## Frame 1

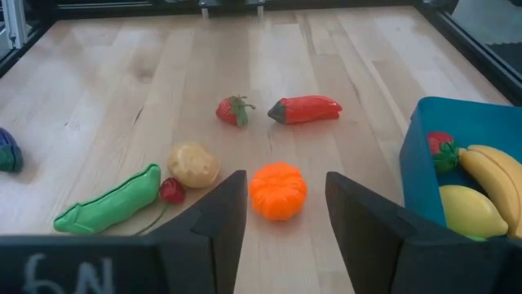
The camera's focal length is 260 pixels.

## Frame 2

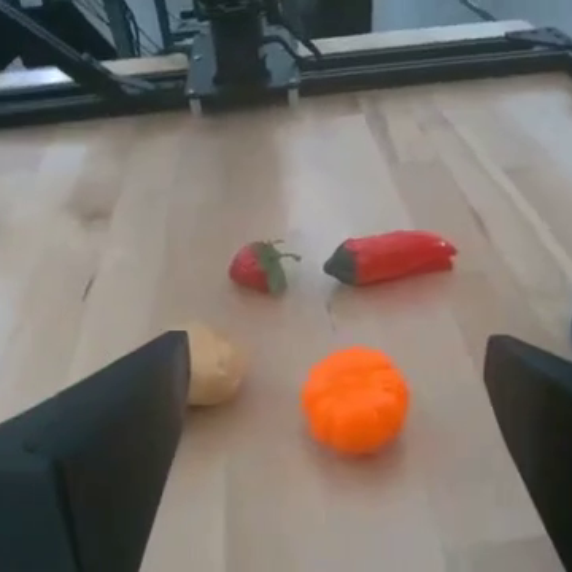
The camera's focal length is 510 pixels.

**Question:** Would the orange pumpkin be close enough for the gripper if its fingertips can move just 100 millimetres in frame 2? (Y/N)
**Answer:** N

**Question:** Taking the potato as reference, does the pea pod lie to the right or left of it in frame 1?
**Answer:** Left

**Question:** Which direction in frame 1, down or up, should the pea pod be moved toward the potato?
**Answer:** Up

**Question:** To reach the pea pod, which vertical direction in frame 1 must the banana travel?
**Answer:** Down

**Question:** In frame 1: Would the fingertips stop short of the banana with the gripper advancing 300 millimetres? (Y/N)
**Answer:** N

